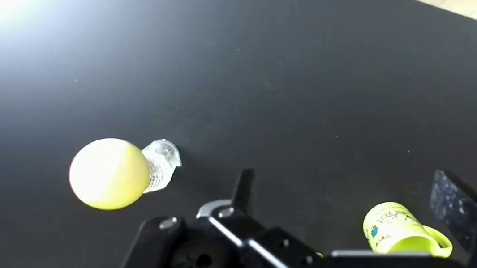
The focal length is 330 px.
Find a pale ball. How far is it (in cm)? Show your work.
Position in the image: (108, 174)
Edges: (109, 138), (109, 209)
Size in the image = 209 - 138 = 71 px
Actual size ≈ 7.2 cm
Depth = focal length * actual size / size in the image = 330 * 7.2 / 71 = 33.5 cm
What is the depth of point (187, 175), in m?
0.507
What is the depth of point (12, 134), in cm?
46.7
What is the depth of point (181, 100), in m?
0.469
